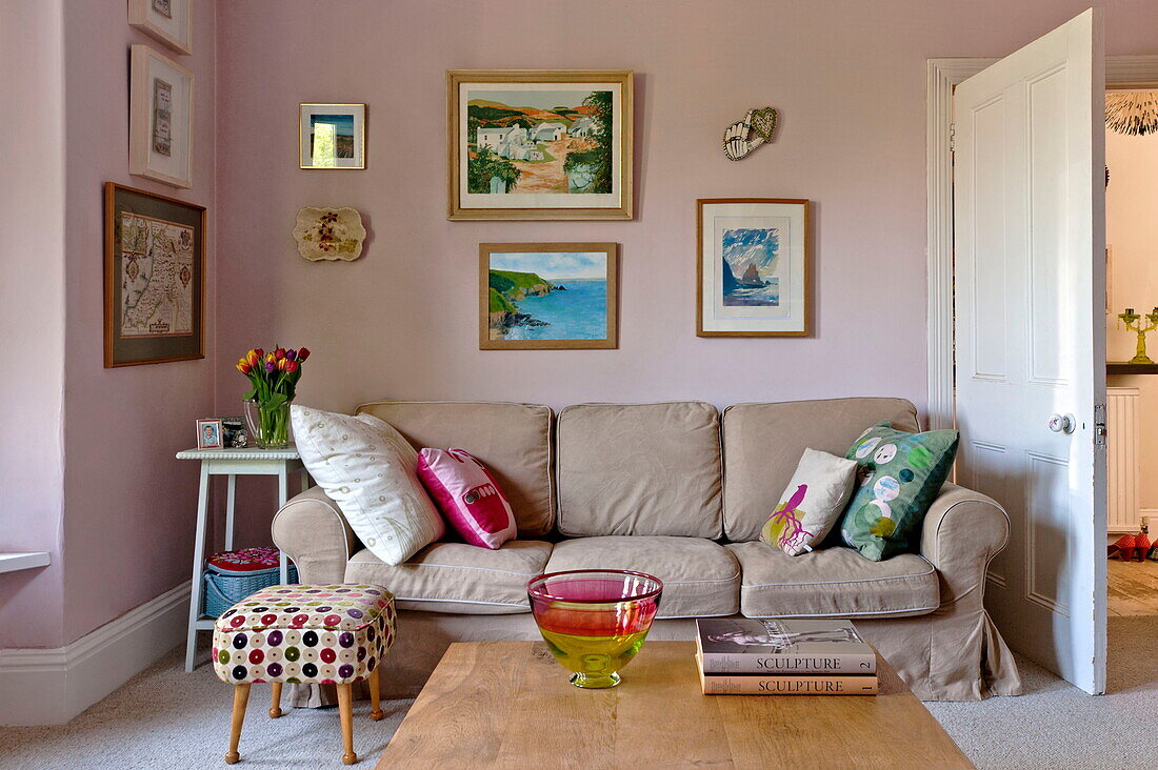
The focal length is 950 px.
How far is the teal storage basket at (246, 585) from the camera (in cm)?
316.2
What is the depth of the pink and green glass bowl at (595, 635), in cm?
177.5
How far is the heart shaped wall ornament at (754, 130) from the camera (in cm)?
364.8
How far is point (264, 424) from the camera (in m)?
3.328
